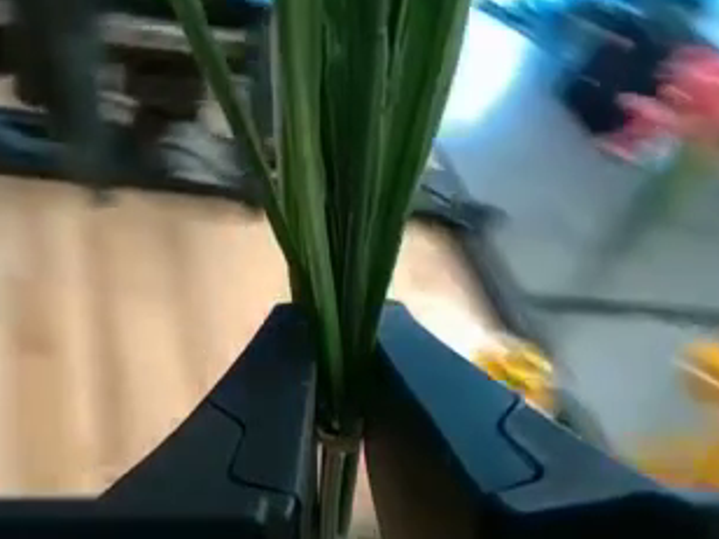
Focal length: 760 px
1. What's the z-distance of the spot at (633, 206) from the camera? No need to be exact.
345cm
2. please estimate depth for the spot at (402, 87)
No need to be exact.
10cm
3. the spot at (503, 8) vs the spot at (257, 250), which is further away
the spot at (503, 8)
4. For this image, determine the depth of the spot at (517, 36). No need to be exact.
435cm
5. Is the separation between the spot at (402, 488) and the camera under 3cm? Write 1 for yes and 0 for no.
0
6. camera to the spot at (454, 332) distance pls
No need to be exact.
79cm
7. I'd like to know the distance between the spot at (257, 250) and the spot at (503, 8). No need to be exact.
407cm
